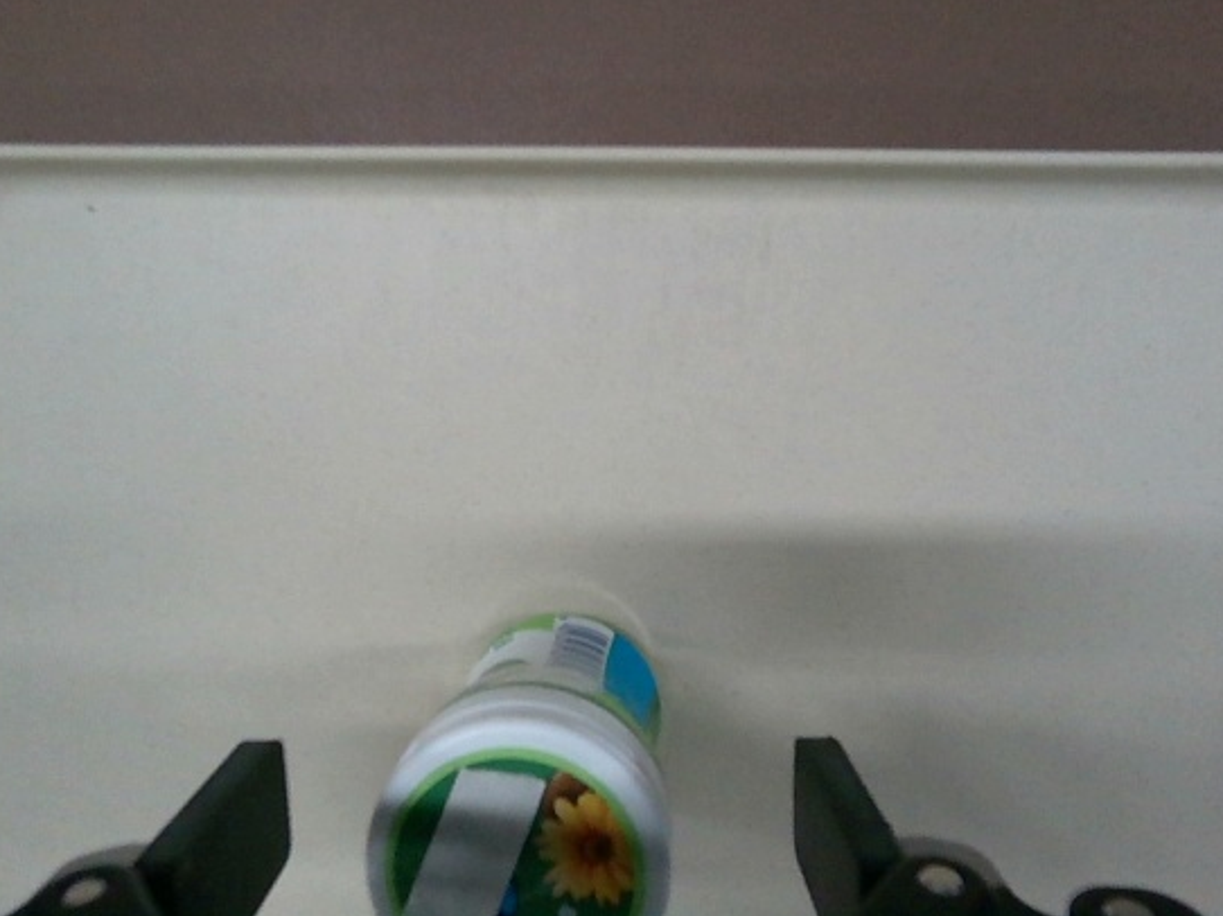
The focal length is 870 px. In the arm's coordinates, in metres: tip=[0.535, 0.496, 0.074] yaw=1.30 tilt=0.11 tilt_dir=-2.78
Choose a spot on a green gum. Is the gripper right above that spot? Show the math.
Green gum: pixel (526, 838)
Going straight down, the gripper lands at: (545, 745)
Gap right in the image ~ -0.004 m
Gap up in the image ~ -0.016 m
Image right, in the arm's axes = (cos(yaw), sin(yaw)) = (cos(1.30), sin(1.30)) = (0.267, 0.964)
Image up, in the arm's axes = (-sin(yaw), cos(yaw)) = (-0.964, 0.267)
Move = gap right * image right + gap up * image up = -0.004 * (0.267, 0.964) + (-0.016) * (-0.964, 0.267) = (0.014, -0.008) m
New position = tip + move = (0.535, 0.496) + (0.014, -0.008) = (0.549, 0.488) m
Length of the move = sqrt(0.014**2 + (-0.008)**2) = 0.016 m
Lined up (within 0.02 m)? 0.016 < 0.02, so yes
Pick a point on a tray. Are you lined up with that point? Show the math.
Tray: pixel (141, 355)
Going straight down, the gripper lands at: (545, 745)
Gap right in the image ~ -0.122 m
Gap up in the image ~ 0.078 m
Image right, in the arm's axes = (cos(yaw), sin(yaw)) = (cos(1.30), sin(1.30)) = (0.267, 0.964)
Image up, in the arm's axes = (-sin(yaw), cos(yaw)) = (-0.964, 0.267)
Move = gap right * image right + gap up * image up = -0.122 * (0.267, 0.964) + 0.078 * (-0.964, 0.267) = (-0.108, -0.097) m
New position = tip + move = (0.535, 0.496) + (-0.108, -0.097) = (0.427, 0.399) m
Length of the move = sqrt((-0.108)**2 + (-0.097)**2) = 0.145 m
Lined up (within 0.02 m)? 0.145 >= 0.02, so no
